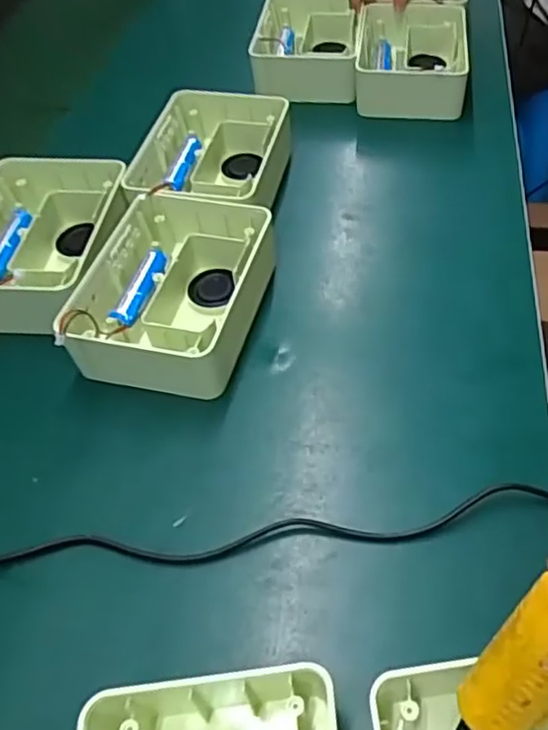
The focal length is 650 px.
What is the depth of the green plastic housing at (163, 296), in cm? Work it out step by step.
Opposite edges: (62, 306), (261, 304)
Real span ≈ 13.8 cm
Span in pixels = √((261 − 62)² + (306 − 304)²) = 199 px
Depth = focal length × real span ÷ span in pixels = 650 × 13.8 ÷ 199 = 45.1 cm
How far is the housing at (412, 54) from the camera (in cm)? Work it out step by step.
Opposite edges: (413, 1), (414, 120)
Real span ≈ 12.0 cm
Span in pixels = √((414 − 413)² + (120 − 1)²) = 119 px
Depth = focal length × real span ÷ span in pixels = 650 × 12.0 ÷ 119 = 65.5 cm
